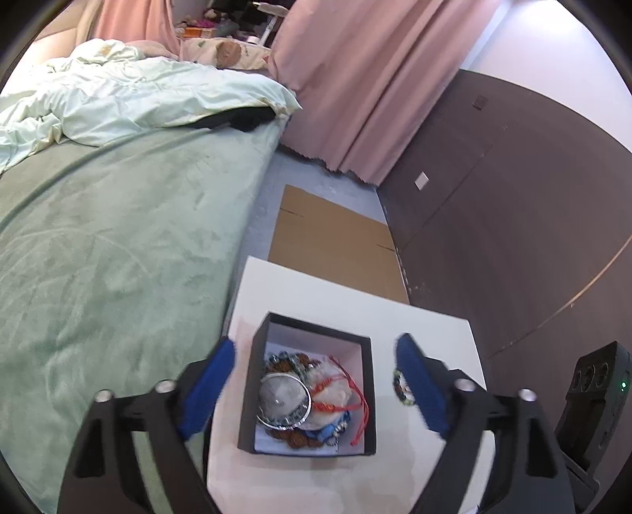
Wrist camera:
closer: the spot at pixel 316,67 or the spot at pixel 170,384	the spot at pixel 170,384
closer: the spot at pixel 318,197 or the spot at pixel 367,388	the spot at pixel 367,388
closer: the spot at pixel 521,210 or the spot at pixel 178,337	the spot at pixel 178,337
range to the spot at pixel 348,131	132.7 cm
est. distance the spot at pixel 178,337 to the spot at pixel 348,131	149.6 cm
